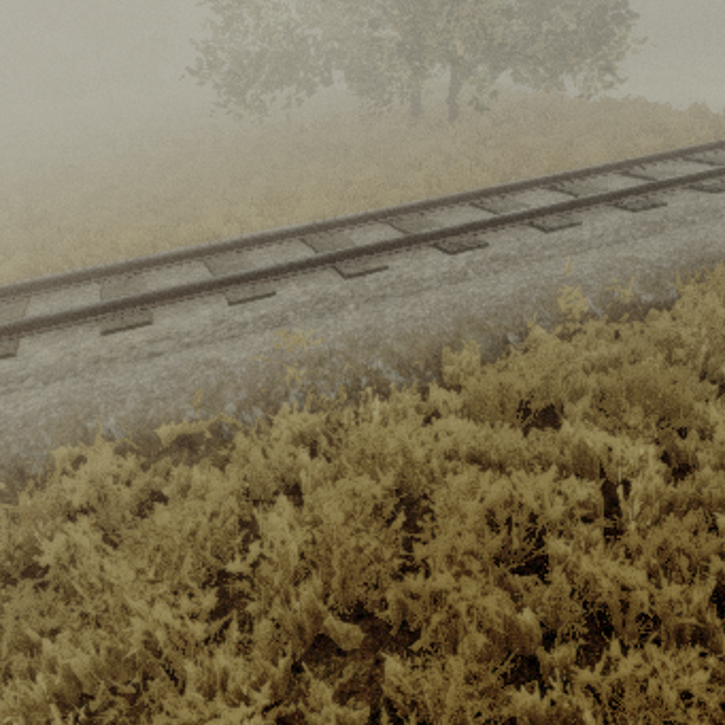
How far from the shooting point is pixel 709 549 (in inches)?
154

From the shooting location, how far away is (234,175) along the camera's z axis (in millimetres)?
16801

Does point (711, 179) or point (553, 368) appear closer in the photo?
point (553, 368)

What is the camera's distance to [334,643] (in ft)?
13.7

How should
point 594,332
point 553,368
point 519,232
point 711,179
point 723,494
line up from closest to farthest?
1. point 723,494
2. point 553,368
3. point 594,332
4. point 519,232
5. point 711,179

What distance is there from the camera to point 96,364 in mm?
6926

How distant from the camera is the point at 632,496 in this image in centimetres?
468

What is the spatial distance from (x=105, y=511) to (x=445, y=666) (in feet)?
9.94

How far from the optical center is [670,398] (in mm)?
5255

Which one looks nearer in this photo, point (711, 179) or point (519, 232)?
point (519, 232)

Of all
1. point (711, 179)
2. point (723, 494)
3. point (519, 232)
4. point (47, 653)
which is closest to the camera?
point (47, 653)

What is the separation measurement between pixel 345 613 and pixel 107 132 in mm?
30083

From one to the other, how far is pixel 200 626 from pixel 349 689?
0.92 m

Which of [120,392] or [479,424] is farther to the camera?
[120,392]

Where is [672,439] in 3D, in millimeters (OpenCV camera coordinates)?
(2424, 590, 5295)

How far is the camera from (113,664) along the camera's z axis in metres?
4.06

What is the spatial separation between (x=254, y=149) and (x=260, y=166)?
281 centimetres

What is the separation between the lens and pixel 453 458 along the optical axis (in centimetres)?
551

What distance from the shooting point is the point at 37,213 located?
48.0 feet

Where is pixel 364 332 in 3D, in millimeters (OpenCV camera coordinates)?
(24, -316, 7002)

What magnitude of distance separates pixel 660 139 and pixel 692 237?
7318 mm

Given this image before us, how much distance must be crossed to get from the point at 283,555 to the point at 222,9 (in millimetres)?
16805

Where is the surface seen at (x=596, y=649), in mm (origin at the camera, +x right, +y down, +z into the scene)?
(1337, 1633, 3919)
